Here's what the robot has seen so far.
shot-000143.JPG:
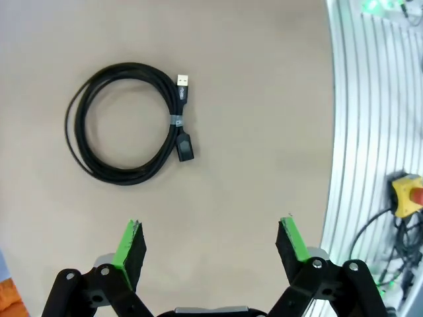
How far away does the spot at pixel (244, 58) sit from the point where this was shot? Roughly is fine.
Roughly 27 cm.
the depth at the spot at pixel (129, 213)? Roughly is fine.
It's roughly 31 cm from the lens.
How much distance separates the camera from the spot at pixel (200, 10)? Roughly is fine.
I'd say 26 cm.
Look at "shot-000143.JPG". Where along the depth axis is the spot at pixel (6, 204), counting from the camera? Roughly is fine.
Approximately 31 cm.
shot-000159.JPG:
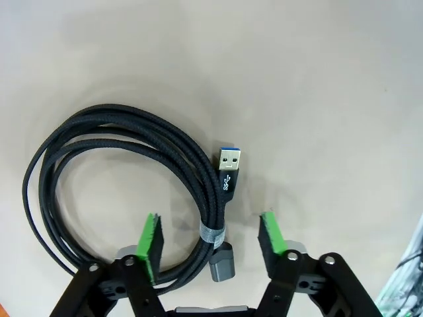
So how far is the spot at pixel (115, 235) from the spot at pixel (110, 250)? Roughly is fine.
Around 2 cm, point to point.
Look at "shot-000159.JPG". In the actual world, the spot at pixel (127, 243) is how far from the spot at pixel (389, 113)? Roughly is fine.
Roughly 22 cm in a straight line.
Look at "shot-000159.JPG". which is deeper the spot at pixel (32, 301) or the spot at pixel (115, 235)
Farther: the spot at pixel (32, 301)
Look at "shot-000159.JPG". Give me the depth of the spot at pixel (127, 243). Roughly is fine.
17 cm from the camera.
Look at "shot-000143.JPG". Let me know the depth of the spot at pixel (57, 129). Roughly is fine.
It's roughly 29 cm from the lens.
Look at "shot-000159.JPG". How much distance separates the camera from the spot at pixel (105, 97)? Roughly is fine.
Approximately 14 cm.
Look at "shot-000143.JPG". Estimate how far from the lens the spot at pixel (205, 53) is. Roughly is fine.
Somewhere near 27 cm.
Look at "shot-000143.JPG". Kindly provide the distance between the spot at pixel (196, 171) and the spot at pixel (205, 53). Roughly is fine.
15 cm
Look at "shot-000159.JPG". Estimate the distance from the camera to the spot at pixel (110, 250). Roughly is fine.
I'd estimate 18 cm.
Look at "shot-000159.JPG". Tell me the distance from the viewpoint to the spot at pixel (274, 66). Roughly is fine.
The spot at pixel (274, 66) sits about 13 cm away.
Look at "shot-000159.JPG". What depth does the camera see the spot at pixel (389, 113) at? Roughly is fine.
The camera is 13 cm from the spot at pixel (389, 113).
